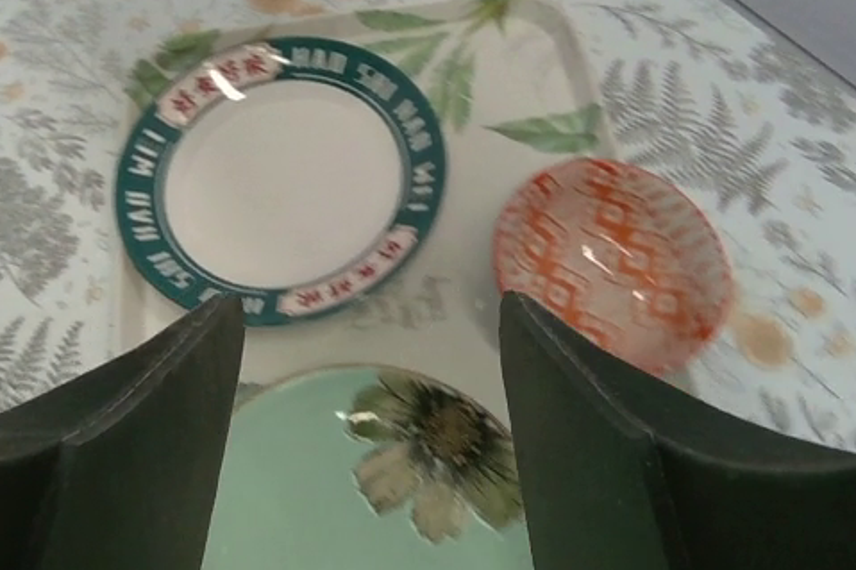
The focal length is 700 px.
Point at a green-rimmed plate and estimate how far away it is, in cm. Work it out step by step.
Pixel: (281, 176)
Opposite edges: (117, 181), (444, 181)
Size in pixels = 444 - 117 = 327 px
Physical size ≈ 19.7 cm
Depth = focal length · physical size / size in pixels = 700 · 19.7 / 327 = 42.2 cm
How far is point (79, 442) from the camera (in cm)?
7.1
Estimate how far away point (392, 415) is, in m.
0.362
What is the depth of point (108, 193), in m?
0.453
